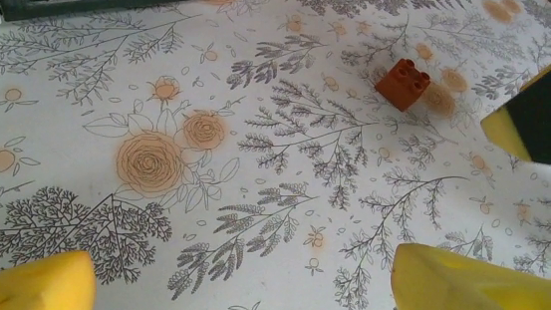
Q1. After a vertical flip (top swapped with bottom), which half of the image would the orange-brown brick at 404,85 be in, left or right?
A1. right

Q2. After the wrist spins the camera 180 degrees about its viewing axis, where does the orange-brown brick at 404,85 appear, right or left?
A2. left

